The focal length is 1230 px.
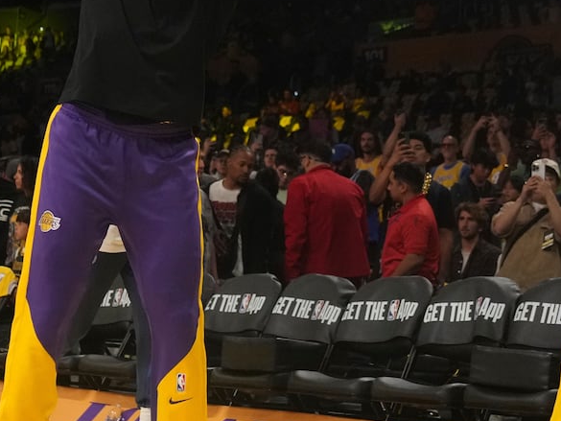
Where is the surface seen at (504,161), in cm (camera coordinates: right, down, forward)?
(183, -40, 988)

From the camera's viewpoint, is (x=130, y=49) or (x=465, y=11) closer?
(x=130, y=49)

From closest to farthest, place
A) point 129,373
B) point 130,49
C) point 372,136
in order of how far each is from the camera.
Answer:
point 130,49
point 129,373
point 372,136

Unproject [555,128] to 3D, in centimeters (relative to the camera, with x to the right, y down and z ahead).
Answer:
(305, -92, 1337)

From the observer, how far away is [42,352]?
358cm

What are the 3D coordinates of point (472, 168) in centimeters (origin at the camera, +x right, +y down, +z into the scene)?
(157, -35, 994)

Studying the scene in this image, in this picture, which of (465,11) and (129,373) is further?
(465,11)

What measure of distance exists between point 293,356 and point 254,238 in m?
1.68

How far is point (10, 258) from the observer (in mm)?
8797

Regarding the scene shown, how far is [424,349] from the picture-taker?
5.95 meters

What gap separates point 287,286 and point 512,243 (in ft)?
4.67

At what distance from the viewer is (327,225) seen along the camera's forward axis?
24.5ft

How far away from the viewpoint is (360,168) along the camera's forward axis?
10.1 metres

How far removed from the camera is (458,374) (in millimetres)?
6100

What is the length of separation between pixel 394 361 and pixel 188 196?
2.90 metres

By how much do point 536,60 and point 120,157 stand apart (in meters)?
15.3

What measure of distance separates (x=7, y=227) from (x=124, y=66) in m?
5.95

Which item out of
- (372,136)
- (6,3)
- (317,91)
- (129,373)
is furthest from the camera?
(6,3)

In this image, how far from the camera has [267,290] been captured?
6795 millimetres

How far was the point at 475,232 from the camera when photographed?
7430 mm

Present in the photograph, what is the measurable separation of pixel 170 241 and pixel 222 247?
4.62m

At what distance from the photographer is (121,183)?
3588mm
